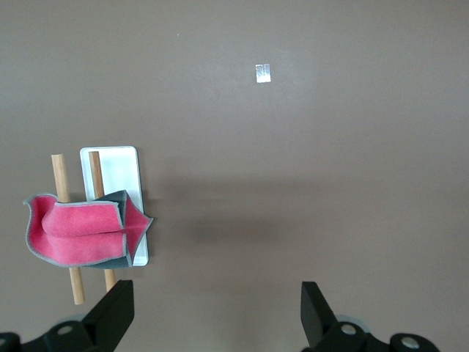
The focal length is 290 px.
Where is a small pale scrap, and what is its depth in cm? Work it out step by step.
Location: (262, 70)
Endpoints: (262, 64), (263, 82)
Size in the image = sqrt((263 - 262)^2 + (82 - 64)^2) = 18 px
Actual size ≈ 3.1 cm
Distance = focal length * actual size / size in the image = 290 * 3.1 / 18 = 49.9 cm
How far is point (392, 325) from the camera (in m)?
0.588
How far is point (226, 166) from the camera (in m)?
0.534
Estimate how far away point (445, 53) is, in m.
0.483
